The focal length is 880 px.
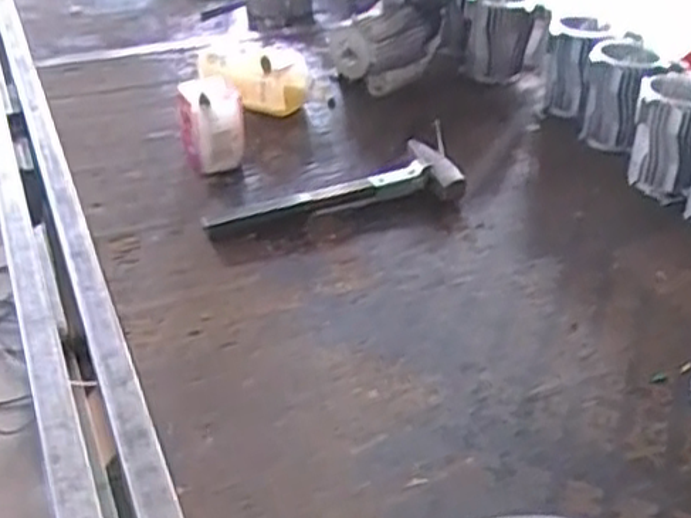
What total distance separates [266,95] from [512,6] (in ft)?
1.330

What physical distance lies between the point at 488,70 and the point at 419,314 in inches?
22.40

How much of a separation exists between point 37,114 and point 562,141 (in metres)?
0.805

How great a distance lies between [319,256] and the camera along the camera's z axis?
105.1cm

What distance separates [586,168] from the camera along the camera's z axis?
1183 mm

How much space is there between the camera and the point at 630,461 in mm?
803

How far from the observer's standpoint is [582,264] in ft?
3.386

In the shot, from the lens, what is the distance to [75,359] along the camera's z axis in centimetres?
178.1

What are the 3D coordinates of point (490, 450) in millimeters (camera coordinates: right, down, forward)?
(135, 178, 814)

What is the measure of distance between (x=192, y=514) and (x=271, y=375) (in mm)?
180

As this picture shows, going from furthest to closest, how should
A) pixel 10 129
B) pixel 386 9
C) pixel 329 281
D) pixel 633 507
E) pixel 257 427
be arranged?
1. pixel 10 129
2. pixel 386 9
3. pixel 329 281
4. pixel 257 427
5. pixel 633 507

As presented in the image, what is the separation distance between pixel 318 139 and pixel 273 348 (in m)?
0.464

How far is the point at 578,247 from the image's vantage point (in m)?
1.056

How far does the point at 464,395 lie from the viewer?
0.858 meters

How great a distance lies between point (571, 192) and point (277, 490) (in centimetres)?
58.4

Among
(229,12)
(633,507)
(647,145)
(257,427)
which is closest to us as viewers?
(633,507)

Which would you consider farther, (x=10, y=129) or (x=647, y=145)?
(x=10, y=129)

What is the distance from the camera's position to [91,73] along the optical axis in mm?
1398

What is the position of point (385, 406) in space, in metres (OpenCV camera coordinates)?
(0.039, 0.144, 0.855)

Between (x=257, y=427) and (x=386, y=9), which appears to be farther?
(x=386, y=9)

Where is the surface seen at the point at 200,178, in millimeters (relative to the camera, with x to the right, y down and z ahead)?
(-199, -111, 1211)

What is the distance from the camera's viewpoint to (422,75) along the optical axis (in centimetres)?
137.6

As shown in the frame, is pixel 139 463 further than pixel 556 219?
No
